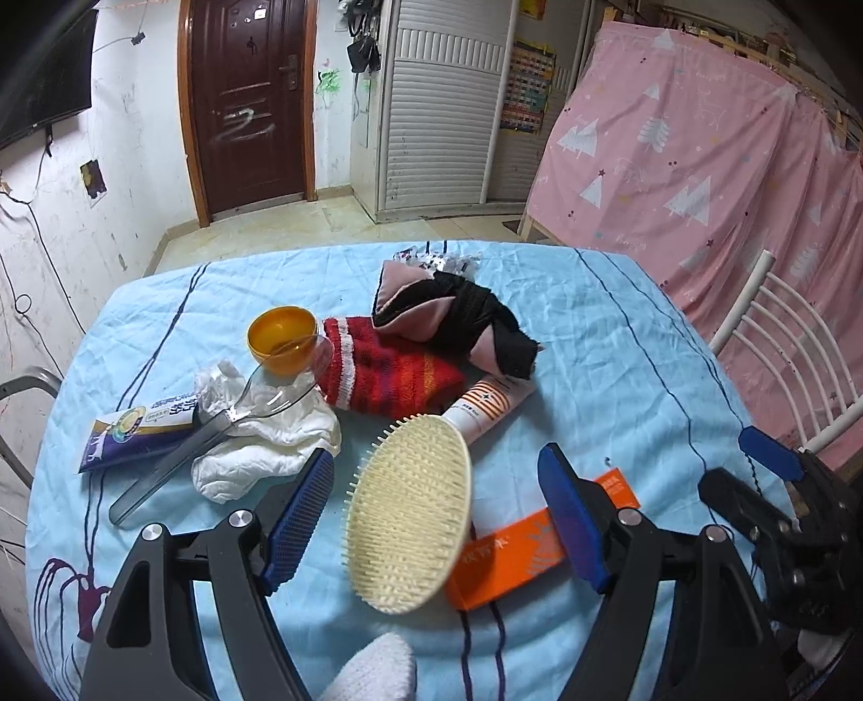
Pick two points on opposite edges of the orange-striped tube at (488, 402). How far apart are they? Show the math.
Actual size ≈ 2.3 cm
Endpoints: (474, 385), (503, 419)
Size in the image = √((503 - 474)² + (419 - 385)²) = 45 px
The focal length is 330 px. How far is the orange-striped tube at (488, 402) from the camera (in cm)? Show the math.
Depth = focal length · actual size / size in the image = 330 · 2.3 / 45 = 16.9 cm
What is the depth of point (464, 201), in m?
2.00
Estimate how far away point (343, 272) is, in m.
0.24
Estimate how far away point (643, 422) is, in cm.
17.9
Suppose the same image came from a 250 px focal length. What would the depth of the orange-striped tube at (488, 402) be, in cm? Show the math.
Depth = focal length · actual size / size in the image = 250 · 2.3 / 45 = 12.8 cm
